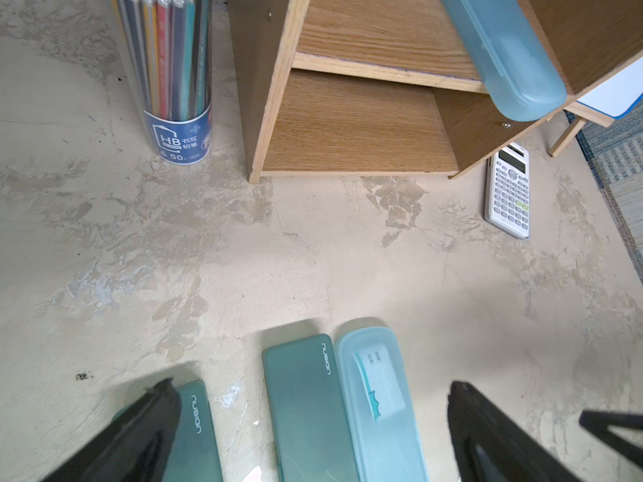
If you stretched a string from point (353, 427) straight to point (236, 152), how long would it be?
about 304 mm

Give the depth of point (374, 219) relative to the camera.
about 373 mm

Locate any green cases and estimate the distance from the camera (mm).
(309, 422), 256 mm

